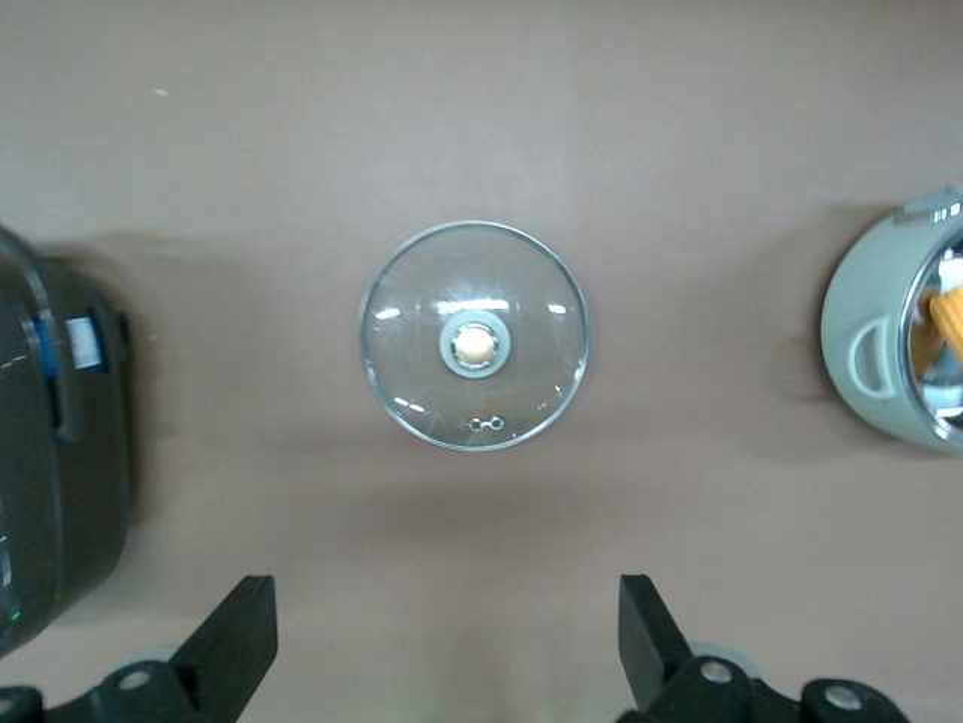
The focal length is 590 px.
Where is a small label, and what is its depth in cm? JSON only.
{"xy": [85, 347], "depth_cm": 51.2}
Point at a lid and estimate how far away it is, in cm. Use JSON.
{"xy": [473, 315], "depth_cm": 58.2}
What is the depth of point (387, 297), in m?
0.605
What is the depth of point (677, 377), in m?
0.623
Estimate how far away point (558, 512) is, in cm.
64.1
